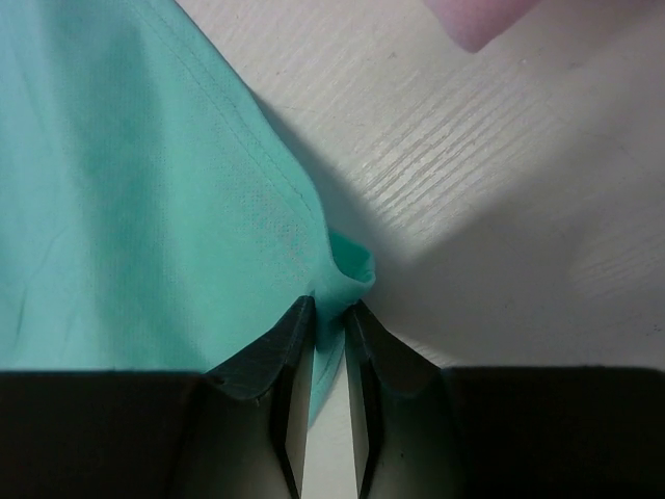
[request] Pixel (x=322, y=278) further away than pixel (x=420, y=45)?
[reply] Yep
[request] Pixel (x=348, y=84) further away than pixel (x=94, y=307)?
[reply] Nope
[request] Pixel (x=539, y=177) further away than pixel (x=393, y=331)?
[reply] Nope
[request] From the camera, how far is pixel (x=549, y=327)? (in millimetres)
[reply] 120mm
